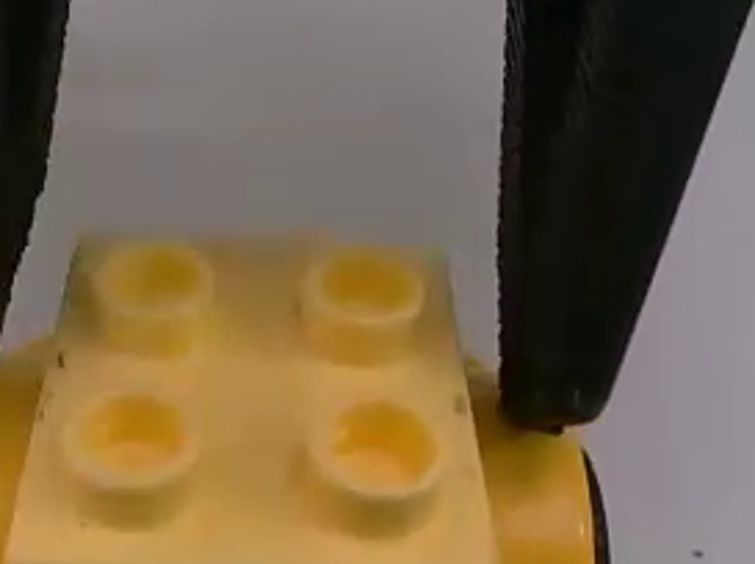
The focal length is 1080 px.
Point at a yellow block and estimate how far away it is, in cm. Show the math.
Pixel: (247, 537)
Opposite edges: (23, 473), (482, 490)
Size in pixels = sqrt((482 - 23)^2 + (490 - 473)^2) = 459 px
True size: about 3.3 cm
Depth = focal length * true size / size in pixels = 1080 * 3.3 / 459 = 7.8 cm
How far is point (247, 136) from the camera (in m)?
0.172
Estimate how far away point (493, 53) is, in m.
0.191
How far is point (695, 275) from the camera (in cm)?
15.7
